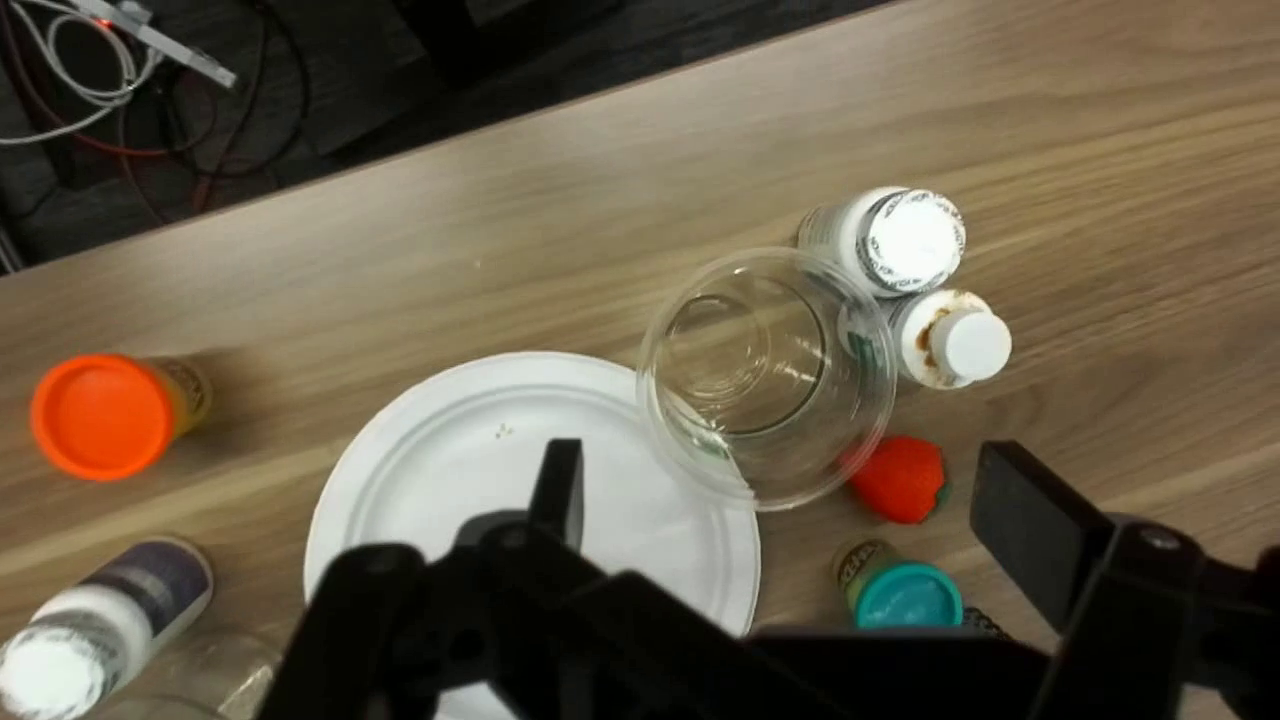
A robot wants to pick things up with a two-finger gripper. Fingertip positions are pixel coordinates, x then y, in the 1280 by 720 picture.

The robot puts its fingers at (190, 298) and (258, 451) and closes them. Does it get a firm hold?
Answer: No

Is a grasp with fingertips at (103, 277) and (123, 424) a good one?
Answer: No

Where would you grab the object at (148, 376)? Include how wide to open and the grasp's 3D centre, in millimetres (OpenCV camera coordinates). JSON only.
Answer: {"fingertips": [[107, 326], [178, 479]], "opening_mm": 73, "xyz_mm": [-221, 18, 325]}

